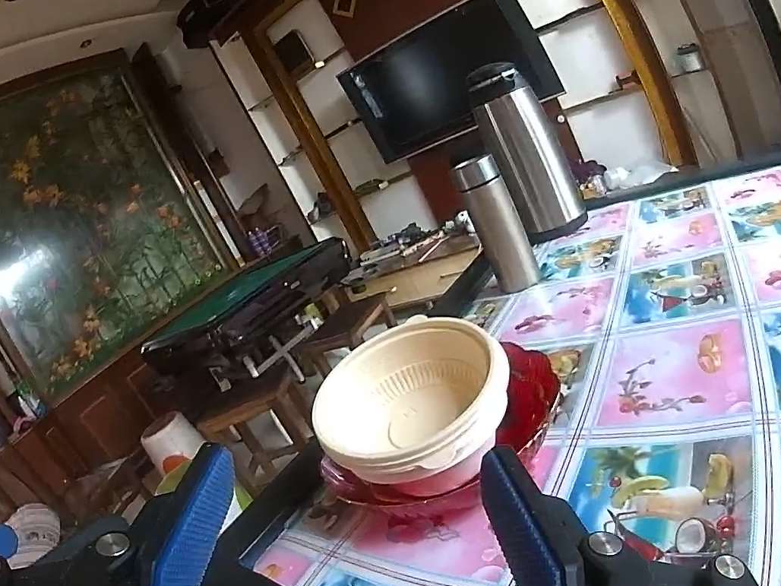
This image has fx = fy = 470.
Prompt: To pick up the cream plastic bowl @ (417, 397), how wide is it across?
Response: 13.8 centimetres

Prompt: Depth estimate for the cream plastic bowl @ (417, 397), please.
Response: 38.1 centimetres

